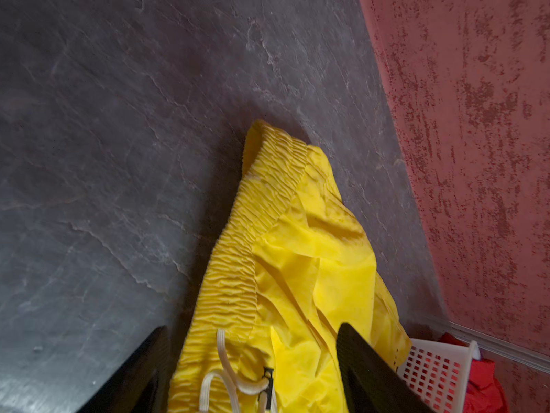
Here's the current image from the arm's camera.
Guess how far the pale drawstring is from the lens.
152 millimeters
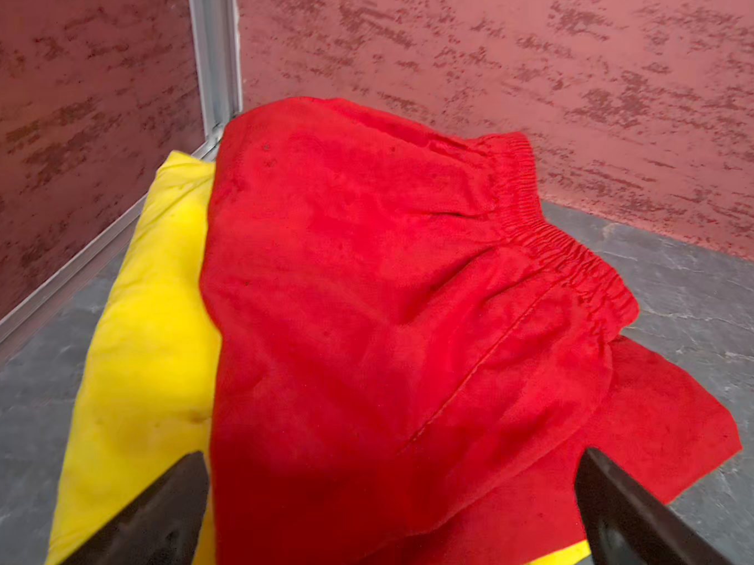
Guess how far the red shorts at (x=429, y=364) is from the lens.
190 millimeters
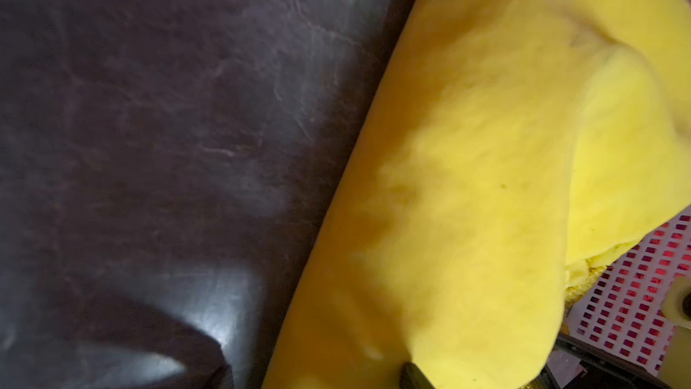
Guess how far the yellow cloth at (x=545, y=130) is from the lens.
78 millimeters
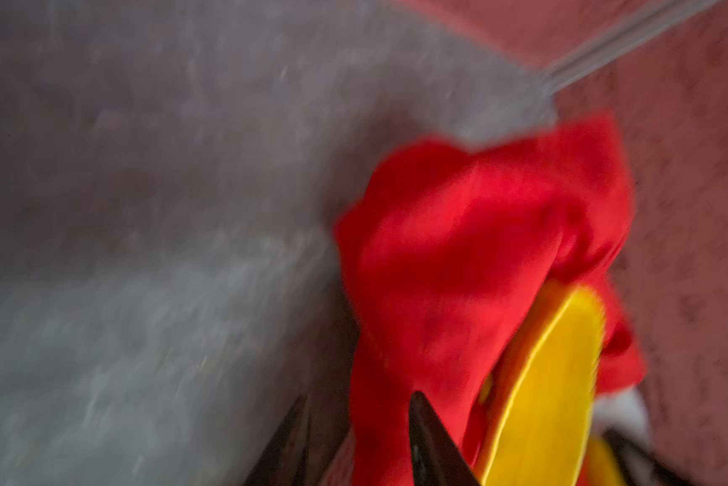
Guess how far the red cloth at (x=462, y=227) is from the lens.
175 millimeters
